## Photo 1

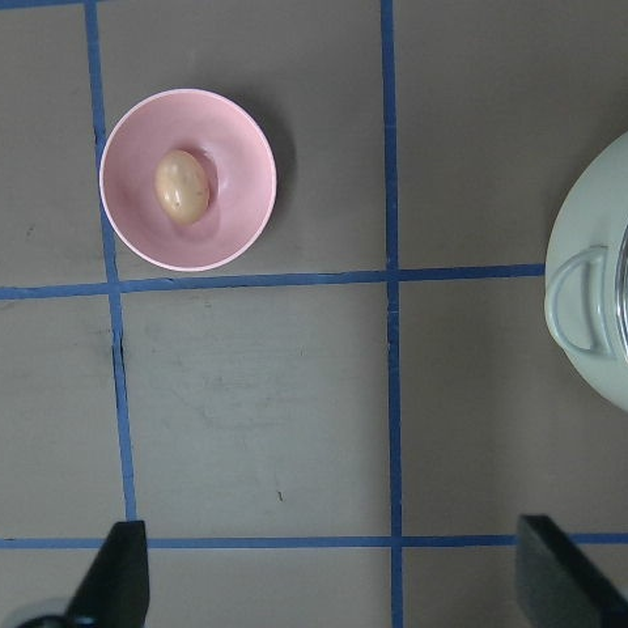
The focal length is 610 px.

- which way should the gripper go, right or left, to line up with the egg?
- Left.
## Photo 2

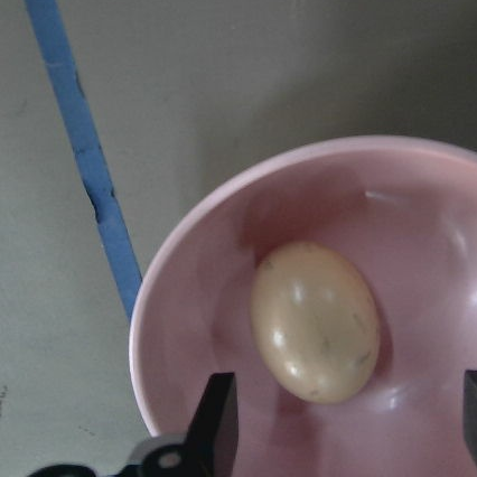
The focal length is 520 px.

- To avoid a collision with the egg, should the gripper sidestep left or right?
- Right.
